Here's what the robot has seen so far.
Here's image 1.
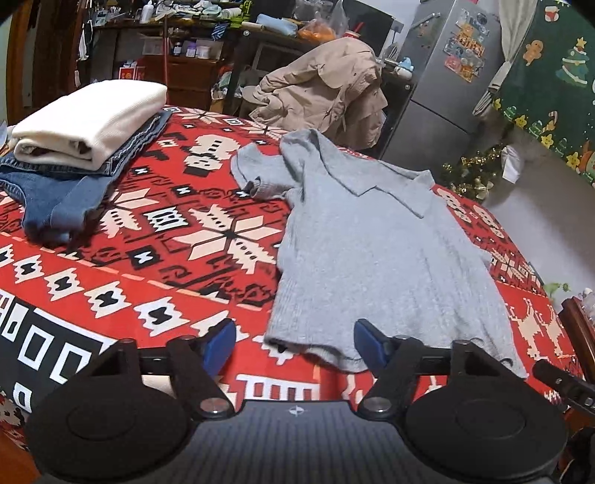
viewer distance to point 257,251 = 251 millimeters
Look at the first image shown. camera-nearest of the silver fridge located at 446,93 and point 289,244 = Point 289,244
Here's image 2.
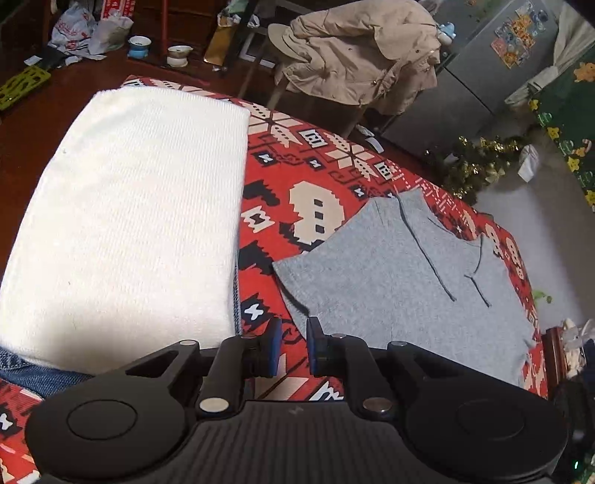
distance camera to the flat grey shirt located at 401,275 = 313 millimeters
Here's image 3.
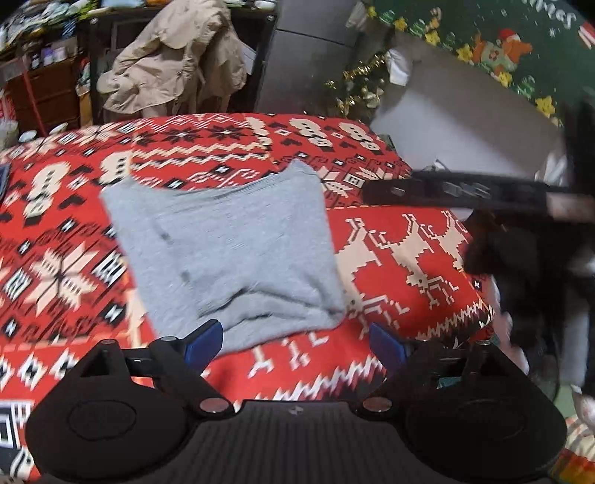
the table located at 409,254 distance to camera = 368 millimeters
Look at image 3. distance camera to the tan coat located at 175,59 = 697 millimeters
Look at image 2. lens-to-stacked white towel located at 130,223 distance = 125 millimeters
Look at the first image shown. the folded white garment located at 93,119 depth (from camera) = 206 millimeters
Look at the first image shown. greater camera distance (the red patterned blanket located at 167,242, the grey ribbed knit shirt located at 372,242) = The grey ribbed knit shirt
